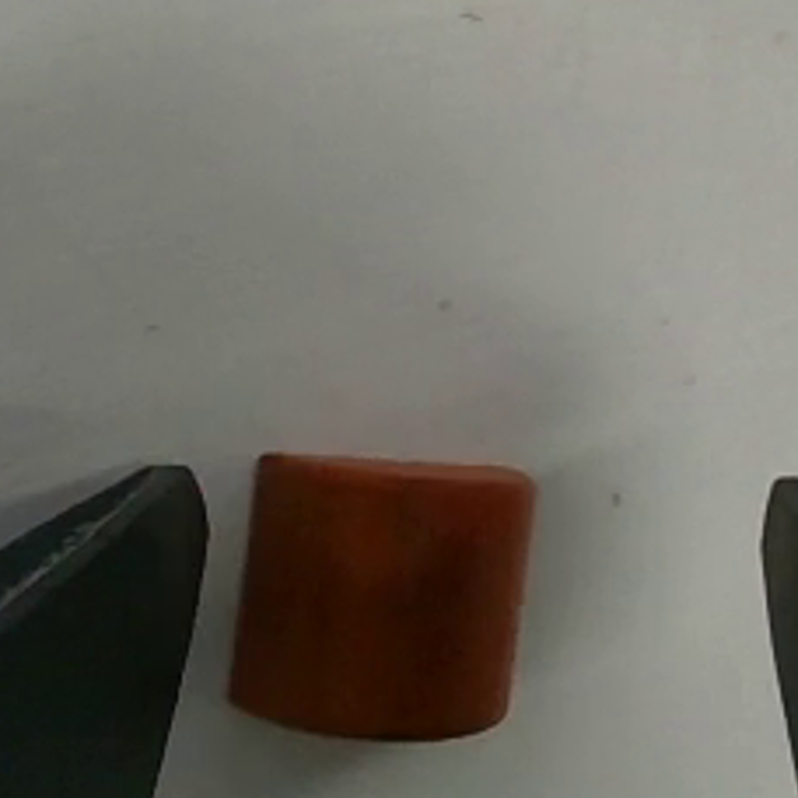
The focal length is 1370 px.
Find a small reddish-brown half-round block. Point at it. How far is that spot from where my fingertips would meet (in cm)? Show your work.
Where the fingertips would meet: pixel (477, 503), depth ≈ 14.9 cm
Small reddish-brown half-round block: pixel (383, 589), depth ≈ 15.0 cm
Ahead = object depth − fingertip depth = 15.0 − 14.9 = 0.1 cm
Right of the fingertips ≈ -1.0 cm
Down from the fingertips ≈ 0.9 cm
Total distance = √(ahead² + right² + down²) = √(0.1² + (-1.0)² + 0.9²) = 1.3 cm
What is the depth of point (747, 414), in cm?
19.9
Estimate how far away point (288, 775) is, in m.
0.160
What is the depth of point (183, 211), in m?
0.148
